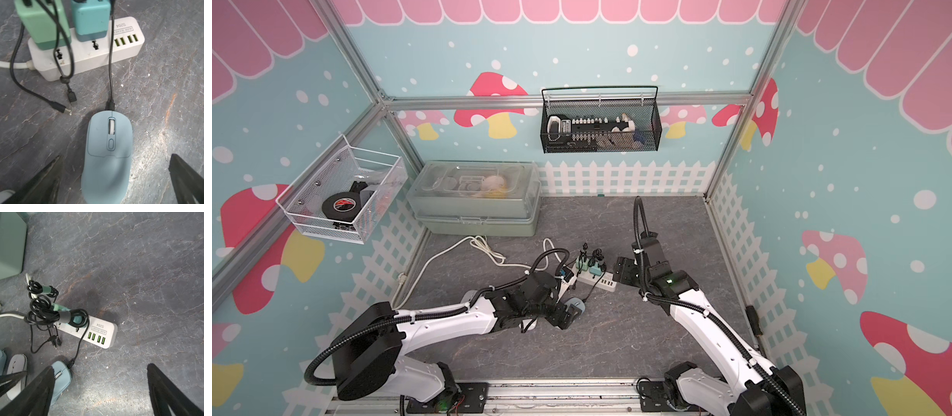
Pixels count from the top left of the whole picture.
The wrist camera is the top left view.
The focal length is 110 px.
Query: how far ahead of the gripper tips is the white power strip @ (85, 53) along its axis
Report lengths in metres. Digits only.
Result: 0.100
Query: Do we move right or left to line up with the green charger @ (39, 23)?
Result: left
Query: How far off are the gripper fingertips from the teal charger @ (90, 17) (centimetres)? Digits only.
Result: 13.9
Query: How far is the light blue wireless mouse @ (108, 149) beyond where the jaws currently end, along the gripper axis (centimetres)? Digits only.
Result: 3.0
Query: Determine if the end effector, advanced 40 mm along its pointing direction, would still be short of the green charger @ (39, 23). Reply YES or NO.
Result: YES
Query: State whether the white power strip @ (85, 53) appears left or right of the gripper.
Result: left
